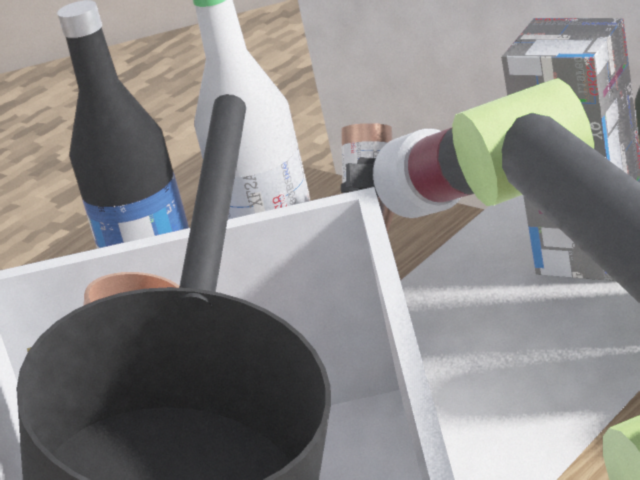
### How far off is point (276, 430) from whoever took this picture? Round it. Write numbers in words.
one hundred centimetres

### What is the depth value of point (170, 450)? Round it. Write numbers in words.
ninety-nine centimetres

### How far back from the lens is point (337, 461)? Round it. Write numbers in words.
one hundred twenty centimetres

